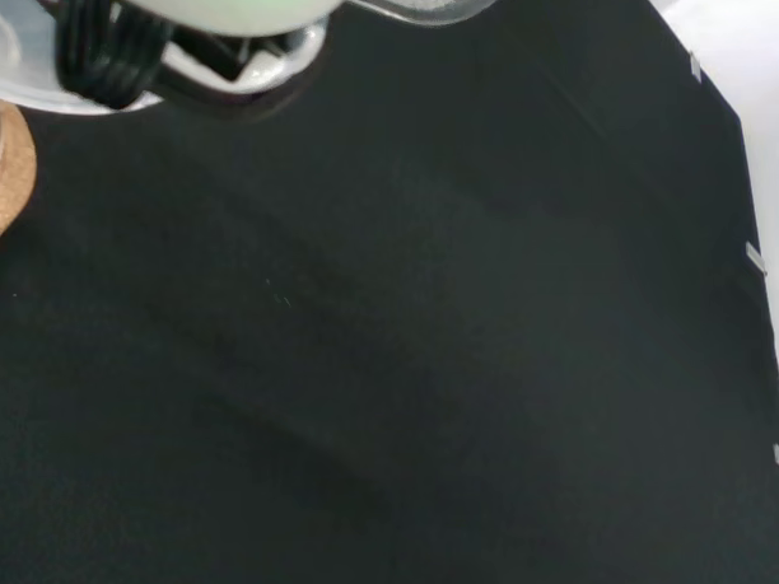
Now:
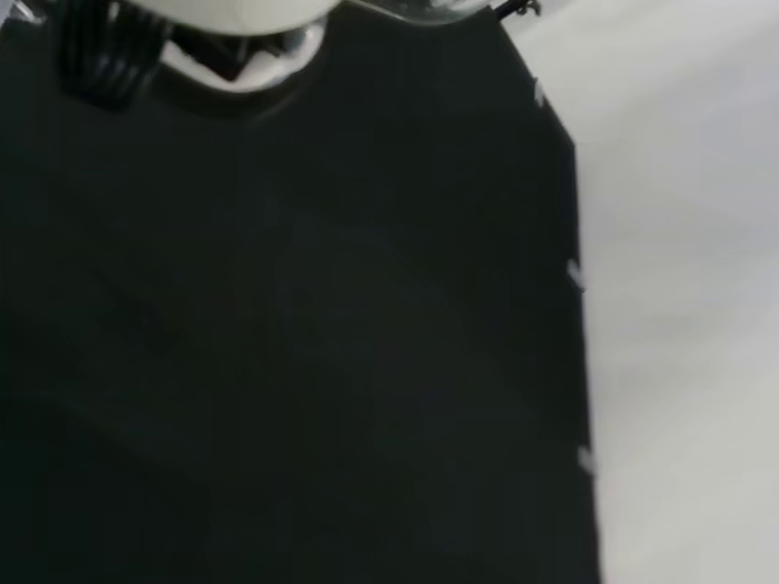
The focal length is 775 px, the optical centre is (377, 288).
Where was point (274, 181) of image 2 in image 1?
[437, 181]
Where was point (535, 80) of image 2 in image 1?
[690, 55]
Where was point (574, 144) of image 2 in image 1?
[738, 117]
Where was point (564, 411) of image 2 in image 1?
[757, 406]
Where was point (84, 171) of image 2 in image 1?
[263, 186]
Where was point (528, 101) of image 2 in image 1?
[686, 76]
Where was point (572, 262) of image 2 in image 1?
[749, 245]
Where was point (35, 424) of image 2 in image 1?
[239, 433]
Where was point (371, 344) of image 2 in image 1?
[546, 342]
